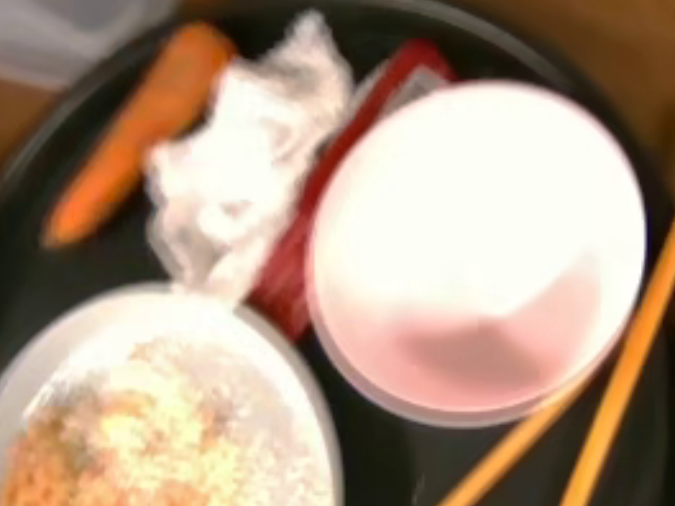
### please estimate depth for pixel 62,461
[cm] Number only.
37.1

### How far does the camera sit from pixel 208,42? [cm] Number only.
39.2

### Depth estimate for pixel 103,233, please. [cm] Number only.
41.9

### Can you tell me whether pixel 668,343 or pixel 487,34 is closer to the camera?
pixel 668,343

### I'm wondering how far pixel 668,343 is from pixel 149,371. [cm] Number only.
22.5

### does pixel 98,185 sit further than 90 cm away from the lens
no

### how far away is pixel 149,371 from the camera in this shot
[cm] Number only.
38.2

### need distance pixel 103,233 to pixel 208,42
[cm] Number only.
10.7

